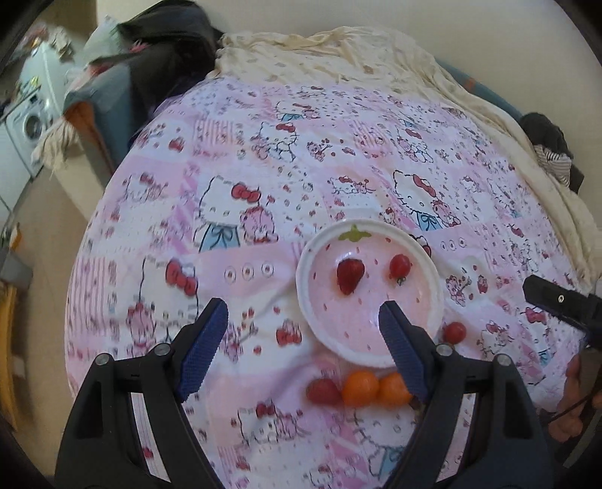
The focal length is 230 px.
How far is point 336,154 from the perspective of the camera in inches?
16.61

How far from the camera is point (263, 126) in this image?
17.31 inches

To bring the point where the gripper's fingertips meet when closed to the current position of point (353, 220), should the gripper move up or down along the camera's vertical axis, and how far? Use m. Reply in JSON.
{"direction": "up", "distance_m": 0.064}

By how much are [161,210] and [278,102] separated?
1.419 ft

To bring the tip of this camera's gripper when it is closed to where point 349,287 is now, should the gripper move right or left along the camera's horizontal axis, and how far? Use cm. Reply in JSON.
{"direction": "right", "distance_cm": 5.8}

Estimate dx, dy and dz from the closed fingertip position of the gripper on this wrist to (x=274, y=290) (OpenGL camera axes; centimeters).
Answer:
(-3.1, -2.1, -12.9)

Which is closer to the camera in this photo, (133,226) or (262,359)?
(262,359)

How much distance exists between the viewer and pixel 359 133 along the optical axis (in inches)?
18.38

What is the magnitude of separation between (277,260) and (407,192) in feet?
0.872

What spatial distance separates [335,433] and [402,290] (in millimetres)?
204

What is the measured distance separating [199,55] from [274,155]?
0.795 m

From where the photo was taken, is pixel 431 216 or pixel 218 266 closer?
pixel 218 266

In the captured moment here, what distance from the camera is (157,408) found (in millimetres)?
43

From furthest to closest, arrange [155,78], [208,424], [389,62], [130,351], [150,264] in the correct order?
[389,62], [155,78], [150,264], [130,351], [208,424]

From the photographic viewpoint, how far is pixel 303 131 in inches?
17.59

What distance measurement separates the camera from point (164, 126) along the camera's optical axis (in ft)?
1.055

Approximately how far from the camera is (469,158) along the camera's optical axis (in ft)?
1.634

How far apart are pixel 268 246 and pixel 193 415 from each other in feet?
0.704

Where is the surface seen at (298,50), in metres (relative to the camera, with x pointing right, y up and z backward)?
(-0.019, 1.024, -0.931)

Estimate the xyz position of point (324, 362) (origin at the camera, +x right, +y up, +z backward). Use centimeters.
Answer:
(2.4, -13.1, -22.7)

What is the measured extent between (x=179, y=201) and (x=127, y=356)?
214 millimetres

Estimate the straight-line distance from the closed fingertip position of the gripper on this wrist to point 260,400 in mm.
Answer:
136

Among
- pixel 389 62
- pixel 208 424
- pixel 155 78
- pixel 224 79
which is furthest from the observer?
pixel 389 62

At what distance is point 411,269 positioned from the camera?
0.307m

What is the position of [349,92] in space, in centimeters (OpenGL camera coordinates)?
(15.7, 49.8, -64.8)

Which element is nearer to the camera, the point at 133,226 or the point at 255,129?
the point at 133,226

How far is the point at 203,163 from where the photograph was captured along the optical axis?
34.2 cm
